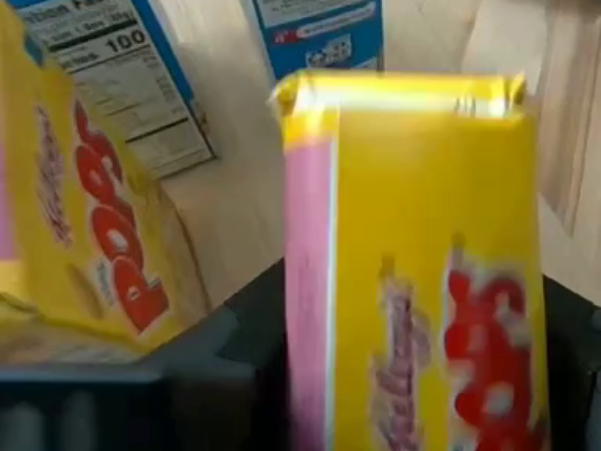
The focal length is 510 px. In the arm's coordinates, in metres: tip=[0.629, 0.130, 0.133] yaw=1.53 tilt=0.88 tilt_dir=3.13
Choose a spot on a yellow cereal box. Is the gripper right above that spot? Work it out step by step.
Yellow cereal box: pixel (417, 268)
Where the gripper would land: (400, 265)
Gap right in the image: about 0.000 m
Gap up in the image: about -0.017 m
Image right, in the arm's axes = (cos(yaw), sin(yaw)) = (cos(1.53), sin(1.53)) = (0.041, 0.999)
Image up, in the arm's axes = (-sin(yaw), cos(yaw)) = (-0.999, 0.041)
Move = gap right * image right + gap up * image up = 0.000 * (0.041, 0.999) + (-0.017) * (-0.999, 0.041) = (0.017, -0.001) m
New position = tip + move = (0.629, 0.130) + (0.017, -0.001) = (0.646, 0.129) m
Length of the move = sqrt(0.017^2 + (-0.001)^2) = 0.017 m
Lined up (within 0.02 m)? 0.017 < 0.02, so yes
